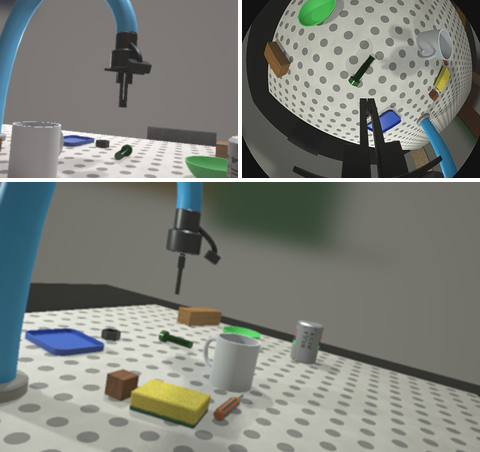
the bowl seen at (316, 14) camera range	0.134 meters.
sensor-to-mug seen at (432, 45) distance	0.118 meters.
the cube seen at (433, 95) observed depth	0.236 meters.
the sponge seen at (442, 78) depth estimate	0.201 meters.
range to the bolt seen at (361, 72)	0.202 meters.
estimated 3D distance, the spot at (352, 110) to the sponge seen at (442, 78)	0.395 meters.
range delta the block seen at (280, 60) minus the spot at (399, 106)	-0.129 meters.
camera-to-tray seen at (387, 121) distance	0.315 meters.
